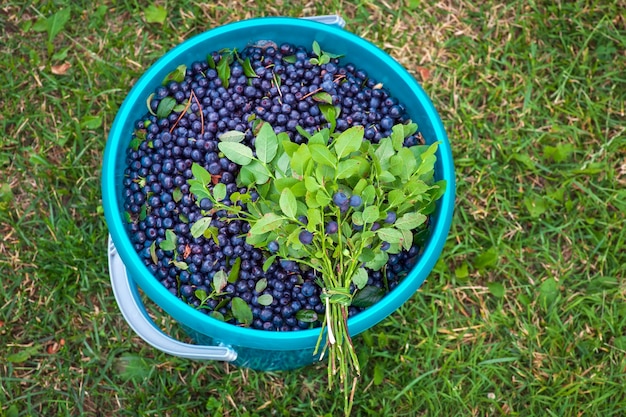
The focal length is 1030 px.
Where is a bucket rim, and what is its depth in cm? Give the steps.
Location: (249, 332)
Edge pixels: (102, 179), (450, 218)
Size in the image = √((450 − 102)² + (218 − 179)²) = 350 px
Actual size ≈ 29.0 cm
Depth = focal length × actual size ÷ size in the image = 1030 × 29.0 ÷ 350 = 85.3 cm
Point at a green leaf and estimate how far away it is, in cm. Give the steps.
Location: (266, 143)
Edge pixels: (266, 123), (266, 163)
Size in the image = 163 − 123 = 40 px
Actual size ≈ 3.1 cm
Depth = focal length × actual size ÷ size in the image = 1030 × 3.1 ÷ 40 = 79.8 cm
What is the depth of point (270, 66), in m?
0.899
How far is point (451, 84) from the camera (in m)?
1.071
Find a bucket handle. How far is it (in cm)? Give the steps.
Location: (146, 322)
Edge pixels: (109, 274), (231, 361)
Size in the image = √((231 − 109)² + (361 − 274)²) = 150 px
Actual size ≈ 13.2 cm
Depth = focal length × actual size ÷ size in the image = 1030 × 13.2 ÷ 150 = 90.6 cm
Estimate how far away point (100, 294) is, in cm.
101.6
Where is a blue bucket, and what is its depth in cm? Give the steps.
Location: (186, 314)
Edge pixels: (159, 347), (369, 44)
Size in the image = √((369 − 159)² + (347 − 44)²) = 369 px
Actual size ≈ 31.6 cm
Depth = focal length × actual size ÷ size in the image = 1030 × 31.6 ÷ 369 = 88.2 cm
